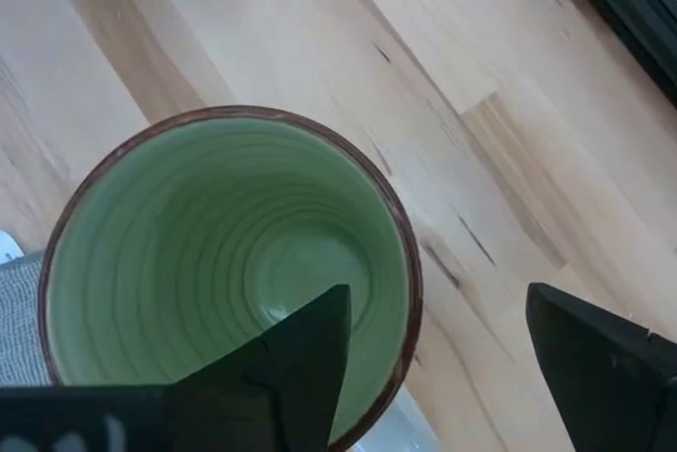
### A person stands in front of the camera, facing it. Which of their hands, right or left, is farther from the light green mug?
left

### Which side edge, left or right, could the grey cloth at (20, 362) reach with the shorter sideways trip?
left

